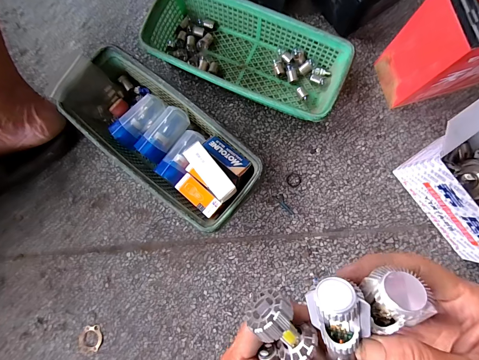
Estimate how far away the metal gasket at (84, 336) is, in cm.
38.6
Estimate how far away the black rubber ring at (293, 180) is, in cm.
39.8
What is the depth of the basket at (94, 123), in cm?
37.2
